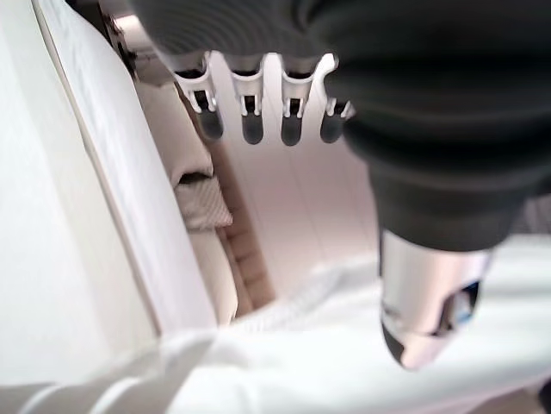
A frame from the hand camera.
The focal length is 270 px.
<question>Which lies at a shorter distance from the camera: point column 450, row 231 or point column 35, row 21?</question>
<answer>point column 450, row 231</answer>
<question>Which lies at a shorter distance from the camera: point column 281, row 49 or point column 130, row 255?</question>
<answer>point column 281, row 49</answer>
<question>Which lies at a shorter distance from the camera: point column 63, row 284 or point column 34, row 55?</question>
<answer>point column 63, row 284</answer>
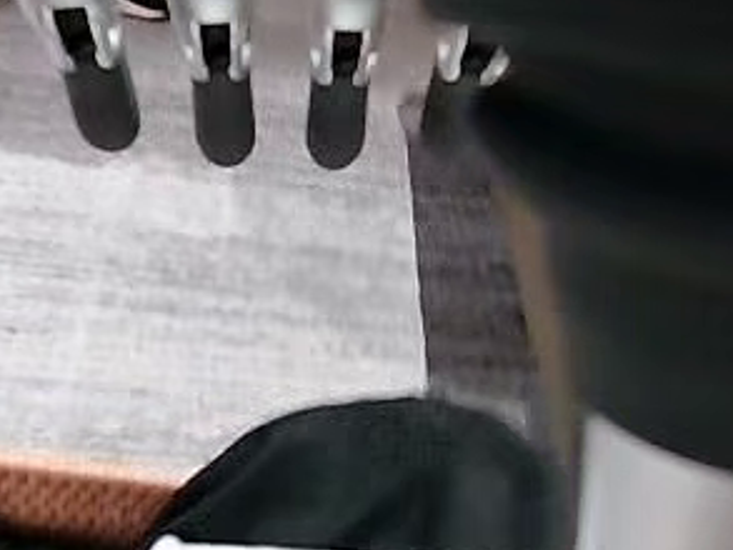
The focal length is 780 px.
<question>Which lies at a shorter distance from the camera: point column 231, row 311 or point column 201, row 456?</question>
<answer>point column 201, row 456</answer>
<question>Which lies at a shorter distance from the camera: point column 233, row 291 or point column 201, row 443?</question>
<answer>point column 201, row 443</answer>
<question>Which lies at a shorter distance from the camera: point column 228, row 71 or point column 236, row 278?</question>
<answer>point column 228, row 71</answer>
